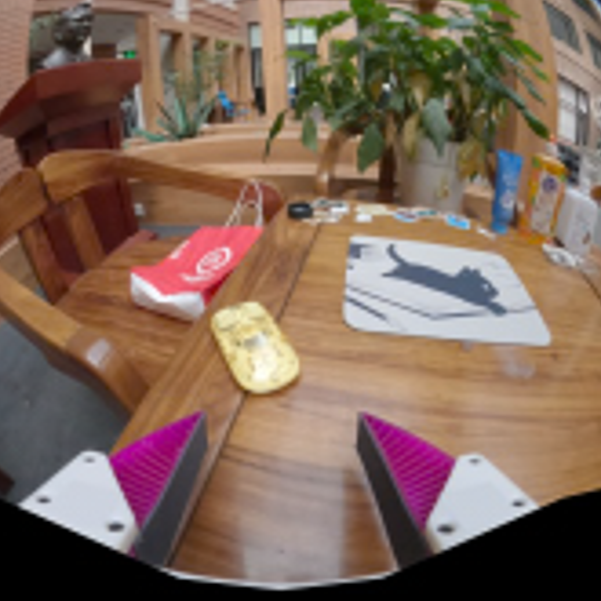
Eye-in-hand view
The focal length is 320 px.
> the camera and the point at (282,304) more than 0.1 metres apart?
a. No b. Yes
b.
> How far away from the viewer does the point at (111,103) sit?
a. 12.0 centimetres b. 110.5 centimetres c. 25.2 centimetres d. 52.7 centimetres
b.
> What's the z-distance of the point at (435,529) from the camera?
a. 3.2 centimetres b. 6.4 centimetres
b.
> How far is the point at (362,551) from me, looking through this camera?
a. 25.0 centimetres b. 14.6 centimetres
b.
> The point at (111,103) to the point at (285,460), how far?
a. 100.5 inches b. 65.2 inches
b.
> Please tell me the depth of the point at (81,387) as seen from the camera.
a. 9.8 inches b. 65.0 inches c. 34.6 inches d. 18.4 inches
c.
